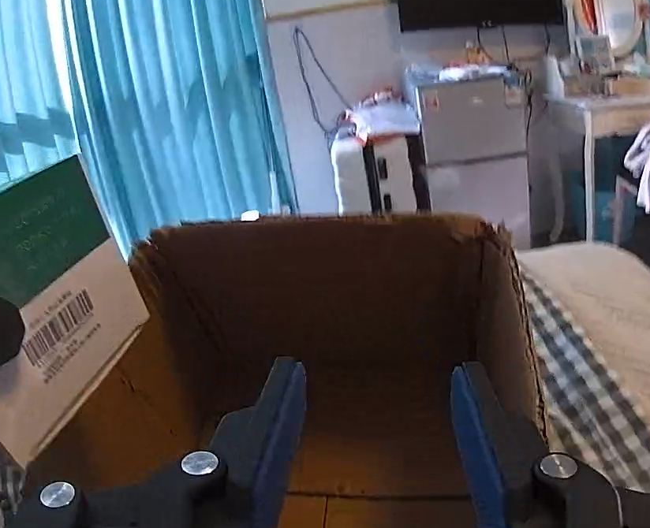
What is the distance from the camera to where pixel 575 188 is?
1853mm

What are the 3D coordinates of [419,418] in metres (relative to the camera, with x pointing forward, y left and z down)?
(0.323, -0.064, 0.107)

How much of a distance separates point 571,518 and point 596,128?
6.055ft

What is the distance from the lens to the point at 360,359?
0.35 m

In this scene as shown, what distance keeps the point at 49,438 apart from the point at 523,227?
6.178 ft

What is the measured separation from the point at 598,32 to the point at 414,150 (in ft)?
3.41

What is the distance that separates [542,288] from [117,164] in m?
2.13

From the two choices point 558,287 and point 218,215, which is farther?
point 218,215

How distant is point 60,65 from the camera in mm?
1837

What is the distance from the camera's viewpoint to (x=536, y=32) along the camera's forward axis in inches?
70.47

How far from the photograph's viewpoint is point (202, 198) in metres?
2.23

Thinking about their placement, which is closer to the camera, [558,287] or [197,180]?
[558,287]

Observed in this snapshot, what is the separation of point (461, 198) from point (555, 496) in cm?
173.4

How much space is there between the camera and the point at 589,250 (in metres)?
0.52

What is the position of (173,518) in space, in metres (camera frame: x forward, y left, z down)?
(0.067, 0.025, 0.040)

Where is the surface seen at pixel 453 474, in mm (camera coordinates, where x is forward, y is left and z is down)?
(292, -82, 139)

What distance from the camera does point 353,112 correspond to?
5.889ft

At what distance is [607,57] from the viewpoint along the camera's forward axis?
1698 millimetres

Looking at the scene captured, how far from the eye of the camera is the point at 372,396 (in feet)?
1.12

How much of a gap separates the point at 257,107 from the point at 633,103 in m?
1.56

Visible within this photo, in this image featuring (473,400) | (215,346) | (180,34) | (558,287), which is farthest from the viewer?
(180,34)

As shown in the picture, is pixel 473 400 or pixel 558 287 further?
pixel 558 287

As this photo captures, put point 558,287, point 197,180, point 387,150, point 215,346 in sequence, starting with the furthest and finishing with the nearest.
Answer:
point 197,180 > point 387,150 > point 558,287 > point 215,346
